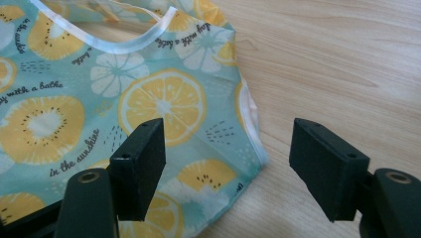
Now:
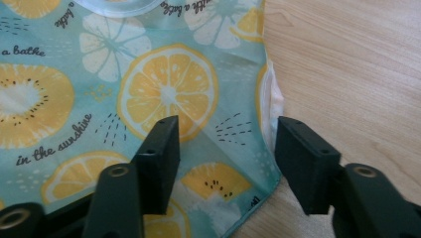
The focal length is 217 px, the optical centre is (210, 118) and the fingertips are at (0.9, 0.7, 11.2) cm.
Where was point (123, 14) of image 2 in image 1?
[127, 50]
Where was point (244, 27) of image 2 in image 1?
[222, 55]
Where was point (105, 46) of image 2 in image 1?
[112, 73]
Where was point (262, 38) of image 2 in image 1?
[236, 62]
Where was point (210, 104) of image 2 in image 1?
[200, 114]
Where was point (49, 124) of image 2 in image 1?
[67, 142]
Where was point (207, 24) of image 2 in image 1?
[193, 54]
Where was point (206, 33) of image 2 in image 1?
[193, 60]
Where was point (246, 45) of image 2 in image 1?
[225, 68]
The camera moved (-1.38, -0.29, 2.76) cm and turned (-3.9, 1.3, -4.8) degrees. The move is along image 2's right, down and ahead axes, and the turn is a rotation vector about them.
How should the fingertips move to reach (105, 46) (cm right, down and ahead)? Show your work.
Match in image 1: (112, 73)
Lens distortion: small
With the camera's turn undone = (112, 73) rotated by (3.9, -1.3, 4.8) degrees = (109, 48)
Parallax in x = 109 - 105 = 4 px, too small to triangulate
Depth ~ 12.2 cm
Right of the camera = (x - centre x) * depth / focal length = (105 - 210) * 12.2 / 217 = -5.9 cm
Down from the camera = (y - centre y) * depth / focal length = (46 - 118) * 12.2 / 217 = -4.0 cm
Offset = (right, down, depth) - fingertips = (-5.9, -4.0, 12.2) - (0.9, 0.7, 11.2) = (-6.8, -4.7, 1.0) cm
Between the fingers? no
